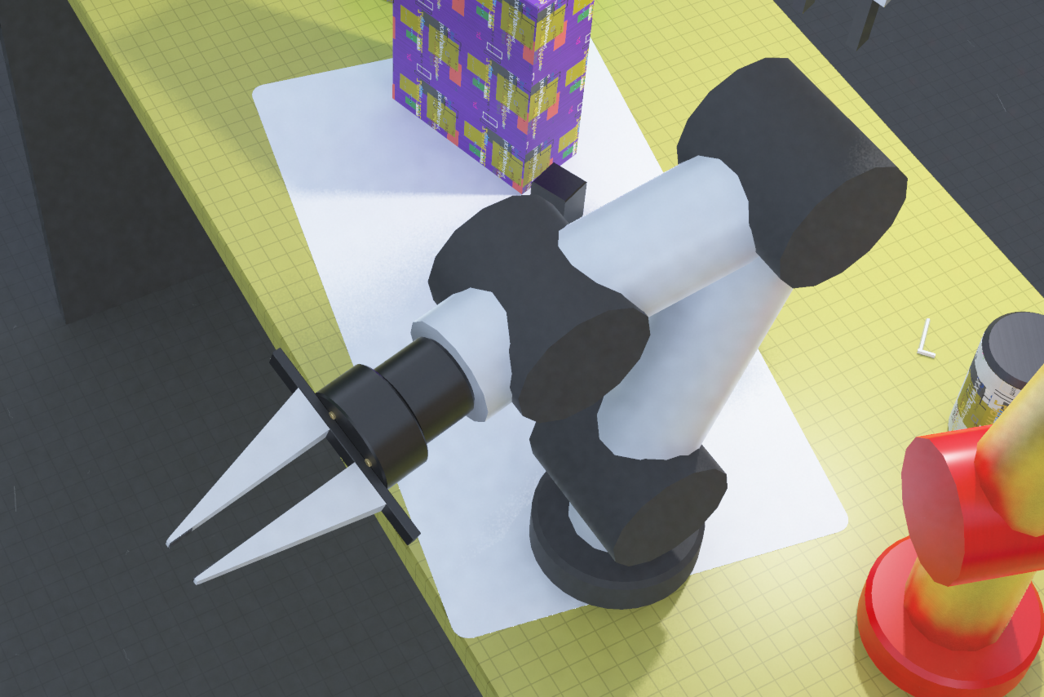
line length the hex key at pixel (923, 340) to the block at pixel (561, 191):
0.31 meters
the hex key at pixel (923, 340) camera distance:
1.47 meters
farther one between the surface at (321, 674) and the block at pixel (561, 191):
The surface at (321, 674)
measured depth of the surface at (990, 416):
1.35 meters
distance from camera to the surface at (254, 162):
1.55 meters
depth excess of the surface at (722, 446) over the surface at (718, 163):
0.31 meters
distance camera to the surface at (211, 246):
2.47 meters
